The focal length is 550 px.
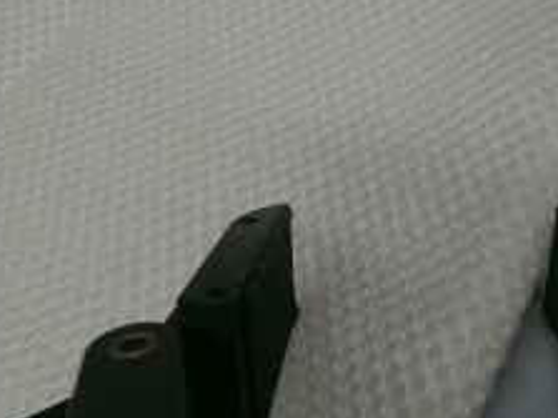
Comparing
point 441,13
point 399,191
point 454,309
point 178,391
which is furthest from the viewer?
point 441,13

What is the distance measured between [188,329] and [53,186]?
114mm

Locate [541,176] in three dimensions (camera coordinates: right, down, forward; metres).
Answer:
(0.061, -0.008, 0.119)

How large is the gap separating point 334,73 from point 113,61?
74 mm

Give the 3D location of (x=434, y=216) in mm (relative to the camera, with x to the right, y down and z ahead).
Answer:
(36, 2, 124)

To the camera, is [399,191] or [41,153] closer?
[399,191]

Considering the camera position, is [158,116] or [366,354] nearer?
[366,354]

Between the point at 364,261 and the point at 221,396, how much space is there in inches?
2.14

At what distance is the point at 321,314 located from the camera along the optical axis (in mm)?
118

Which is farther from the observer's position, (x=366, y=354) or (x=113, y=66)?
(x=113, y=66)

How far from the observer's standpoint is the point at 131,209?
0.526 feet

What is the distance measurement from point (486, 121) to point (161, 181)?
0.093 m

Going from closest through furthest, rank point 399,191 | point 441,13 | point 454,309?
point 454,309, point 399,191, point 441,13

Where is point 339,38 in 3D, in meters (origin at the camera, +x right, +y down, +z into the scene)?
(0.020, -0.054, 0.174)

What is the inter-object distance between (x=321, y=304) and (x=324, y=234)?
19 mm

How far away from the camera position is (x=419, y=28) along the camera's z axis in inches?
6.54

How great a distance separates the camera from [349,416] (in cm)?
10.1

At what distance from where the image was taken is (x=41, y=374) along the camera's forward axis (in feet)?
0.432

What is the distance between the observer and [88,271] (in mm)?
151

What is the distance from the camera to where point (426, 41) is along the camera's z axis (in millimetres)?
163

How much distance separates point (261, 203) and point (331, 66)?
0.173 feet

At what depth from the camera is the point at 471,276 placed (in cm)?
11.0

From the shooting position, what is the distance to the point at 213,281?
0.080 meters
